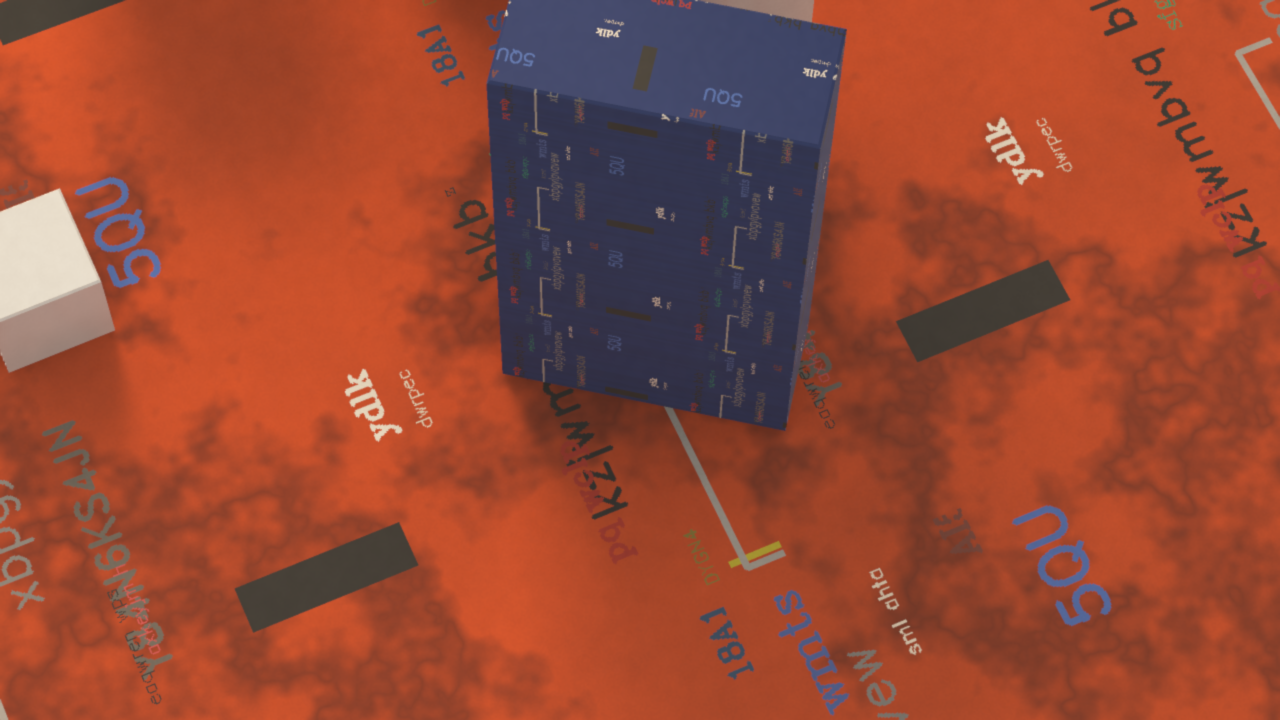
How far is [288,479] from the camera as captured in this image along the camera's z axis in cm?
107.6

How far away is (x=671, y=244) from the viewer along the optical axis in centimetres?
98.6

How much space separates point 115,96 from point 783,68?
0.294 m

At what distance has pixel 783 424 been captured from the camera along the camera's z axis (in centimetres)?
108.0

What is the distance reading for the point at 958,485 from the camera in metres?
1.078

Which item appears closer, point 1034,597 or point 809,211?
point 809,211

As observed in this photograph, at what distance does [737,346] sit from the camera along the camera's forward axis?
1.037 metres

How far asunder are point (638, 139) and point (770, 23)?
0.047m

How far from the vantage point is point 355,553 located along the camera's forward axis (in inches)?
41.97

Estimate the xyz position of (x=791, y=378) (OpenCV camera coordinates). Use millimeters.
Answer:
(46, 6, 1049)

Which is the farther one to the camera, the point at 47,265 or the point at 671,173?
the point at 47,265

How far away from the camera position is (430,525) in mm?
1070

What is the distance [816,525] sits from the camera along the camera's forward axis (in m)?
1.072

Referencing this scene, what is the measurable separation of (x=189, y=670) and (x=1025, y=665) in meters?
0.253

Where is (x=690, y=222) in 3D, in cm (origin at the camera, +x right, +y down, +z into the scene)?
(1.4, -3.9, 97.2)

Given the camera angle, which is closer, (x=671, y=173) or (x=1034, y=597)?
(x=671, y=173)

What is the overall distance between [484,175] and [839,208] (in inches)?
4.54
